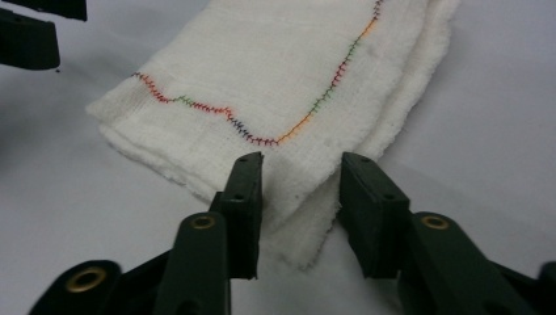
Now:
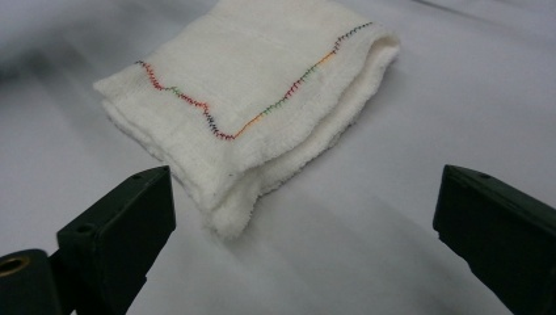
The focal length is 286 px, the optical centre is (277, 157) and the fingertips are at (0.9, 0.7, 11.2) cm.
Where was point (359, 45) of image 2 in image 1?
[409, 1]
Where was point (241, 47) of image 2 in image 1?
[259, 36]
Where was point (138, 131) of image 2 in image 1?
[147, 154]
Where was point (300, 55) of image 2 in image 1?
[336, 31]
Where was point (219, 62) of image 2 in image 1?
[235, 57]
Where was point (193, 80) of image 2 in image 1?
[205, 84]
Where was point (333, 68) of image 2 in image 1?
[384, 36]
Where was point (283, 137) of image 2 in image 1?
[347, 130]
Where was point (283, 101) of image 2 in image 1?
[332, 90]
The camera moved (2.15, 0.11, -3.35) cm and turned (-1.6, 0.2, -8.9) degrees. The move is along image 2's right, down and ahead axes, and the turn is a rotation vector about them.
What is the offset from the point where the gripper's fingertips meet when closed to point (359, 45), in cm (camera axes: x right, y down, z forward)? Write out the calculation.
In image 1: (409, 1)
Lens distortion: small
Corrected for the turn = (409, 1) rotated by (1.6, -0.2, 8.9) degrees = (433, 13)
Shift in x = 433 - 359 = 74 px
Pixels from centre = 433 - 277 = 156 px
Depth = (focal length * move right - pixels from centre * move ahead) / shift = (286 * 2.15 - 156 * (-3.35)) / 74 = (614.9 - (-522.6)) / 74 = 1137.5 / 74 = 15.4 cm
Right of the camera = (x - centre x) * depth / focal length = (359 - 277) * 15.4 / 286 = 4.4 cm
Down from the camera = (y - centre y) * depth / focal length = (45 - 157) * 15.4 / 286 = -6.0 cm
Offset = (right, down, depth) - fingertips = (4.4, -6.0, 15.4) - (0.9, 0.7, 11.2) = (3.5, -6.7, 4.2) cm
Would the fingertips close on that exact spot? no
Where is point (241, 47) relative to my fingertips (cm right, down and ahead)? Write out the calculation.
In image 1: (259, 36)
Lens distortion: small
Corrected for the turn = (259, 36) rotated by (1.6, -0.2, 8.9) degrees = (278, 25)
Shift in x = 278 - 241 = 37 px
Pixels from centre = 278 - 277 = 1 px
Depth = (focal length * move right - pixels from centre * move ahead) / shift = (286 * 2.15 - 1 * (-3.35)) / 37 = (614.9 - (-3.35)) / 37 = 618.25 / 37 = 16.7 cm
Right of the camera = (x - centre x) * depth / focal length = (241 - 277) * 16.7 / 286 = -2.1 cm
Down from the camera = (y - centre y) * depth / focal length = (47 - 157) * 16.7 / 286 = -6.4 cm
Offset = (right, down, depth) - fingertips = (-2.1, -6.4, 16.7) - (0.9, 0.7, 11.2) = (-3.0, -7.1, 5.5) cm
Would the fingertips close on that exact spot? no
